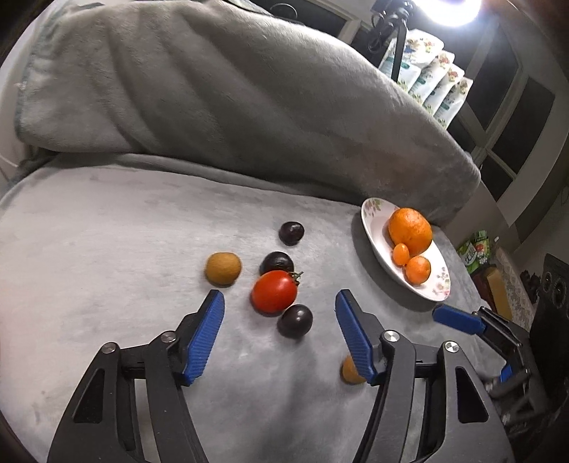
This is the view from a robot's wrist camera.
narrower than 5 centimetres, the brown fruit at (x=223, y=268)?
yes
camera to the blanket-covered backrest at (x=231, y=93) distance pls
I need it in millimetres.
170 millimetres
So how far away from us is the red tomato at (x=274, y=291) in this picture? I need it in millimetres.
149 millimetres
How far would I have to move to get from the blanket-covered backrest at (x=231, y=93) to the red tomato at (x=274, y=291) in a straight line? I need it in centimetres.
17.8 centimetres
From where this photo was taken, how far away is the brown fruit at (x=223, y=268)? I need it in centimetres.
15.1 centimetres
